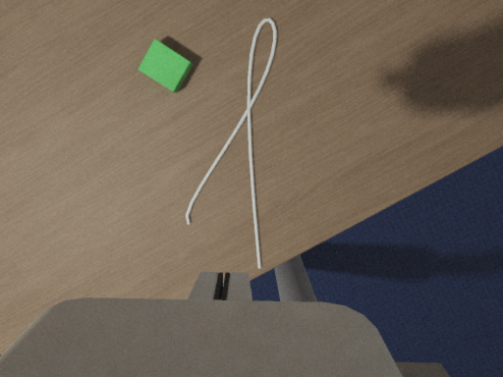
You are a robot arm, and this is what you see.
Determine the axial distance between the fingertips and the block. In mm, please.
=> 271
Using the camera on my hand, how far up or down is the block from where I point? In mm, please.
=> up by 104
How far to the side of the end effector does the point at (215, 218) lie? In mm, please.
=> left by 35
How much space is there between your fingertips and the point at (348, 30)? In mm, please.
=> 351
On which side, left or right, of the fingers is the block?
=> left
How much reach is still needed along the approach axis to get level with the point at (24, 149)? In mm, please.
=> 286
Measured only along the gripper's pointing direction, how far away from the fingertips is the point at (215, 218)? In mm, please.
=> 288
